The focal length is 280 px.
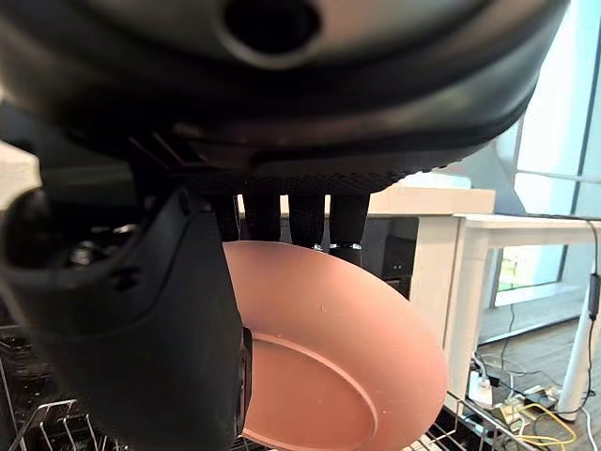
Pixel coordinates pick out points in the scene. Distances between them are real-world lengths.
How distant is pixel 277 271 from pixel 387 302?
1.63 inches

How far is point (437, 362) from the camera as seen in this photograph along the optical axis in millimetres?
112

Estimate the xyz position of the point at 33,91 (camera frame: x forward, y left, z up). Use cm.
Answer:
(4.6, 4.4, 2.4)

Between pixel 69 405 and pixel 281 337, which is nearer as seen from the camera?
pixel 281 337

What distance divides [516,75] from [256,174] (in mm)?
57

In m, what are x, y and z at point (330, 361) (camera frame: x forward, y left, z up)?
(0.104, -0.011, -0.046)

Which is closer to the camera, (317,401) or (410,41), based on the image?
(410,41)

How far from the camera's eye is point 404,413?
4.42 inches

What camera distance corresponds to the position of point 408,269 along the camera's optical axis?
47.2 centimetres

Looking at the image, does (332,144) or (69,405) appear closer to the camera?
(332,144)

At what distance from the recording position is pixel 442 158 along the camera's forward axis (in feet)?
0.228

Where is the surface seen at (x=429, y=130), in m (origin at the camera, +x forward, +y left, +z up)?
(0.061, -0.028, 0.023)

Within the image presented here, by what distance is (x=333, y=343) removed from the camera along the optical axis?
102 mm

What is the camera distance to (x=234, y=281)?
0.323ft

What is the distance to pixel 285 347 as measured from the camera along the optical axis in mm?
108

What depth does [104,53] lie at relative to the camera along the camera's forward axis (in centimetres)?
4.3

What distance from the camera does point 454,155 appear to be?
2.71 inches

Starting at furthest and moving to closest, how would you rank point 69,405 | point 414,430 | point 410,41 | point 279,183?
point 69,405 → point 414,430 → point 279,183 → point 410,41

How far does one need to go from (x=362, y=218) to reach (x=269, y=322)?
5.8cm

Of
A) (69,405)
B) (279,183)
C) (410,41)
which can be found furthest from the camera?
(69,405)

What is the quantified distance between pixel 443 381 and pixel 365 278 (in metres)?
0.057

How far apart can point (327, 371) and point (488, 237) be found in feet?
1.873

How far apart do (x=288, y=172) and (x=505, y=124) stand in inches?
1.98
